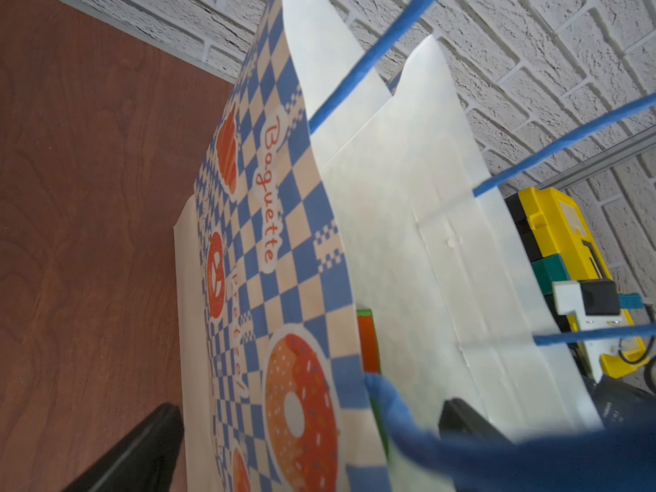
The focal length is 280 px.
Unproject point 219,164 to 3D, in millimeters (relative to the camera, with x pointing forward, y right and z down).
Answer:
(174, -70, -48)

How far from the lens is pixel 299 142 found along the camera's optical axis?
0.320ft

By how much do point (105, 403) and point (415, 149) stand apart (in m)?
0.309

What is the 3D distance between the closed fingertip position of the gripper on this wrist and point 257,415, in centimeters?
4.4

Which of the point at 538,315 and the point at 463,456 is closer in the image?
the point at 463,456

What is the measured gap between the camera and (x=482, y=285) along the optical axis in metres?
0.157

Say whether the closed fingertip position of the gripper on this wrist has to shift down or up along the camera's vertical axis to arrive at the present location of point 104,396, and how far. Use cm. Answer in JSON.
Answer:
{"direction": "down", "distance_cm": 6.8}

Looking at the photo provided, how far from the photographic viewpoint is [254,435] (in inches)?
4.88

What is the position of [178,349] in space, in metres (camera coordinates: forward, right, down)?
(0.268, -0.151, 0.097)

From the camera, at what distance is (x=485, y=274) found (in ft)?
0.512

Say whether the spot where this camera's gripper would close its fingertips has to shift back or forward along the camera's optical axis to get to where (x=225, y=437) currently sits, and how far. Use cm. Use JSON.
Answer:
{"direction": "forward", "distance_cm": 6.7}

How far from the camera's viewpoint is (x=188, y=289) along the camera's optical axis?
0.247 m

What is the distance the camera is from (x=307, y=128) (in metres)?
0.094

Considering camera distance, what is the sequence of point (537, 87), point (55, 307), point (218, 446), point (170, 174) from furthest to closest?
point (537, 87), point (170, 174), point (55, 307), point (218, 446)

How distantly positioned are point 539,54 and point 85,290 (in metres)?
0.718

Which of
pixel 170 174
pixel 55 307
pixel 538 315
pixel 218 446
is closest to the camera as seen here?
pixel 538 315

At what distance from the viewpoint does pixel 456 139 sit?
0.161 m

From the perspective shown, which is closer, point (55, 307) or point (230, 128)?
point (230, 128)

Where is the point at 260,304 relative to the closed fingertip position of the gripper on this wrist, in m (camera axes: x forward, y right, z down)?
(0.026, -0.025, -0.028)

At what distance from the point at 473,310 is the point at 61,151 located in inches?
15.62

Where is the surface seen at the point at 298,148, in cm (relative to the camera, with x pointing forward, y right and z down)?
(9.8, -1.1, -3.2)

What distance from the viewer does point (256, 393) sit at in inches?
4.85

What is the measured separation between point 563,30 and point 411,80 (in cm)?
49.1

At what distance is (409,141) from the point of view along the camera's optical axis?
0.572 ft

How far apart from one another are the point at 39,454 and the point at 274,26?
31.4 cm

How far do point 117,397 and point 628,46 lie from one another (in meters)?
0.848

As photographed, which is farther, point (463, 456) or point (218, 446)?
point (218, 446)
